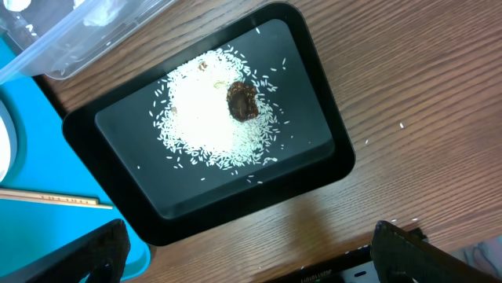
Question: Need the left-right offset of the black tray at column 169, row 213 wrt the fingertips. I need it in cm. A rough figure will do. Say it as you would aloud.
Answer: Left by eleven centimetres.

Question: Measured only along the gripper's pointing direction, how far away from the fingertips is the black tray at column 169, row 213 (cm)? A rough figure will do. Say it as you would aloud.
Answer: Twenty centimetres.

